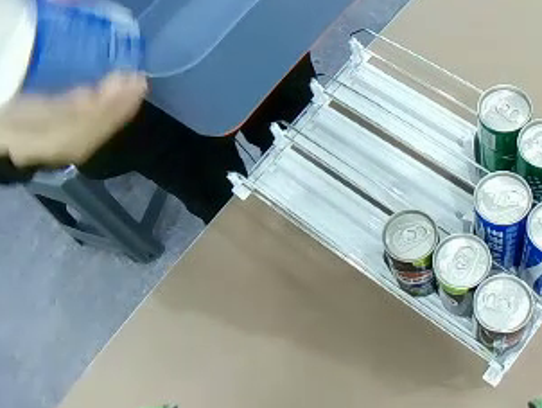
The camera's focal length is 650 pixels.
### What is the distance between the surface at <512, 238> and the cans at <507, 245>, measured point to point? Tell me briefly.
Roughly 0.01 meters in a straight line.

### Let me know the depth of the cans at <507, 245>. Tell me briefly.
Around 0.56 meters.

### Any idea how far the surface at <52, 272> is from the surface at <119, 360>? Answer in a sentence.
I'd say 1.27 meters.

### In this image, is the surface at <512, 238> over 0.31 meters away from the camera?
Yes.

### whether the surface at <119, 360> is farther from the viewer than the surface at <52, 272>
No.

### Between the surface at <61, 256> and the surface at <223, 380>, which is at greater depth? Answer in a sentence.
That would be the surface at <61, 256>.

